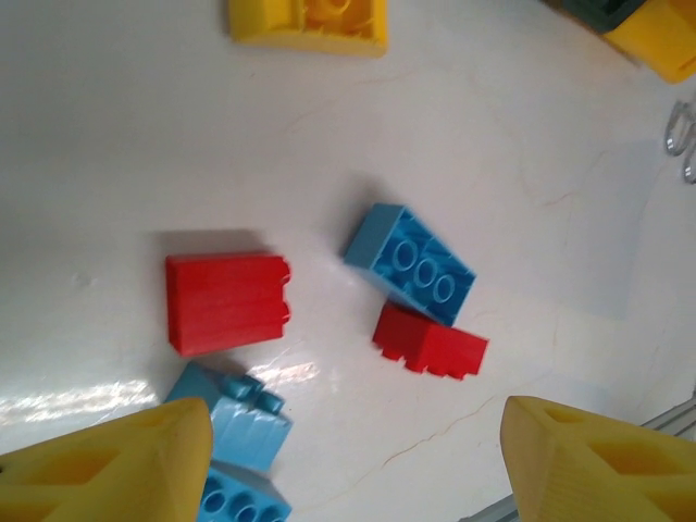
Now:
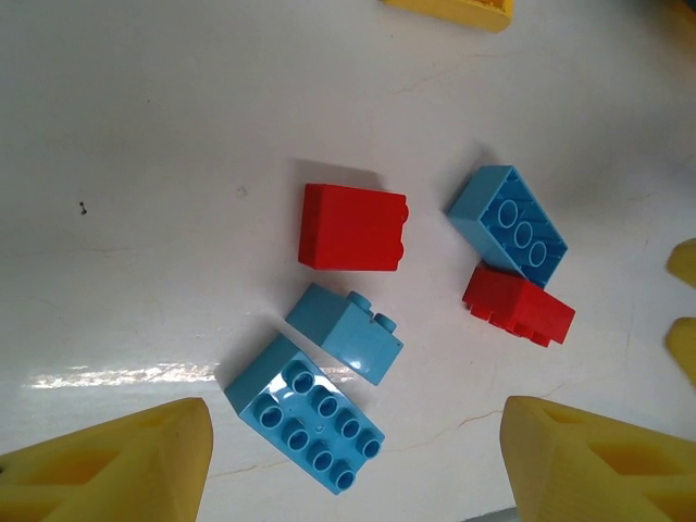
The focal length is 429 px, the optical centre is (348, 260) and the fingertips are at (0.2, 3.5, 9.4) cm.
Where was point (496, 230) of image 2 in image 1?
[394, 274]
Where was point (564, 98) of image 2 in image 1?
[464, 114]
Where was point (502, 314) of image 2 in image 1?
[412, 358]
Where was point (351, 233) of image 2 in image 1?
[221, 309]
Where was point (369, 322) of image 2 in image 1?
[247, 411]
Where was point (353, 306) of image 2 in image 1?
[226, 398]
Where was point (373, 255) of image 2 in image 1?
[251, 326]
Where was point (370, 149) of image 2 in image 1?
[239, 206]
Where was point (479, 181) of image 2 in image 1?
[372, 220]
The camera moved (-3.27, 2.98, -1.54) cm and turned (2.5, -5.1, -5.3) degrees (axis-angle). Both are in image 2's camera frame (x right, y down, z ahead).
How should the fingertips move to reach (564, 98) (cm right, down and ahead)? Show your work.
Match in image 1: (464, 114)
Lens distortion: small
Without the rotation = (464, 114) rotated by (-2.5, 5.1, 5.3) degrees = (517, 144)
Shift in x = 517 - 564 = -47 px
Pixels from centre = 517 - 348 = 169 px
Depth = (focal length * move right - pixels from centre * move ahead) / shift = (429 * (-3.27) - 169 * (-1.54)) / (-47) = (-1402.83 - (-260.26)) / (-47) = -1142.57 / (-47) = 24.3 cm
Right of the camera ≈ 12.4 cm
Down from the camera ≈ -9.3 cm
Offset = (right, down, depth) - fingertips = (12.4, -9.3, 24.3) - (0.2, 3.5, 9.4) = (12.2, -12.8, 14.9) cm
Between the fingers? no
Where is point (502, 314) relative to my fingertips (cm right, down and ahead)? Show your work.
Match in image 1: (412, 358)
Lens distortion: small
Without the rotation = (412, 358) rotated by (-2.5, 5.1, 5.3) degrees = (442, 387)
Shift in y = 387 - 314 = 73 px
Pixels from centre = 387 - 260 = 127 px
Depth = (focal length * move down - pixels from centre * move ahead) / shift = (429 * 2.98 - 127 * (-1.54)) / 73 = (1278.42 - (-195.58)) / 73 = 1474 / 73 = 20.2 cm
Right of the camera = (x - centre x) * depth / focal length = (502 - 348) * 20.2 / 429 = 7.3 cm
Down from the camera = (y - centre y) * depth / focal length = (314 - 260) * 20.2 / 429 = 2.5 cm
Offset = (right, down, depth) - fingertips = (7.3, 2.5, 20.2) - (0.2, 3.5, 9.4) = (7.1, -1.0, 10.8) cm
Between the fingers? no
